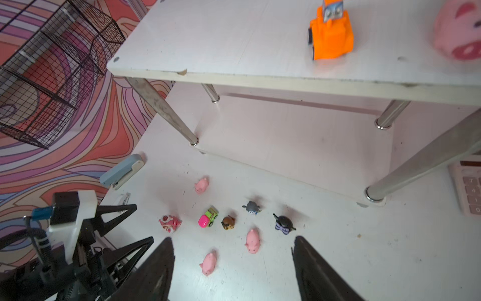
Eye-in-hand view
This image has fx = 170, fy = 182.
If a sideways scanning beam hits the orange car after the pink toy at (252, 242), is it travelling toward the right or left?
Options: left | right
right
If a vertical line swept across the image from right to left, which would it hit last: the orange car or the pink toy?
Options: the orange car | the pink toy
the pink toy
